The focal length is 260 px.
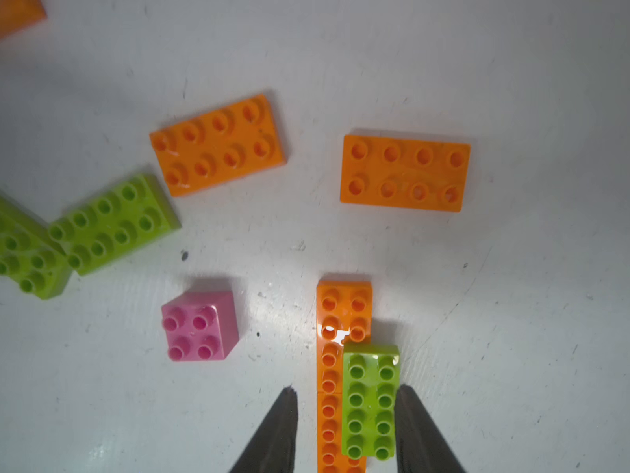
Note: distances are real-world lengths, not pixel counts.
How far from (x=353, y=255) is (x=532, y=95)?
0.110 metres

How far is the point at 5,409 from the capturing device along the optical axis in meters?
0.178

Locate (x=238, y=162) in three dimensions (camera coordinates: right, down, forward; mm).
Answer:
(-39, -35, 136)

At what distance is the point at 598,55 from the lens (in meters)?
0.120

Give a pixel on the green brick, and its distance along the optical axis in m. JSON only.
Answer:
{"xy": [370, 401], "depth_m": 0.144}

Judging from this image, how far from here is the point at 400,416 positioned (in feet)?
0.268

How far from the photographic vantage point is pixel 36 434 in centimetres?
18.0

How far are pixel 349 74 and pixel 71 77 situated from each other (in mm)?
141

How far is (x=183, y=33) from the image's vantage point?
13.0cm

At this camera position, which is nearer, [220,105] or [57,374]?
[220,105]

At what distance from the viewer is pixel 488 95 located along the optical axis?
12.6 cm

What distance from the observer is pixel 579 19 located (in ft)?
0.389

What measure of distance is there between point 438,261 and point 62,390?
0.249 metres

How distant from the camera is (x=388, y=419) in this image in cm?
14.3

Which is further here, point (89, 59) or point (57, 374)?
point (57, 374)

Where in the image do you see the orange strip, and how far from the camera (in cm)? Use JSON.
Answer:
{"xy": [329, 368], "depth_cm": 14.8}

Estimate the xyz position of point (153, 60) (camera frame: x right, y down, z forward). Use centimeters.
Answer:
(-8.0, -8.1, 13.3)

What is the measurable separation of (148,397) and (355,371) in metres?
0.136
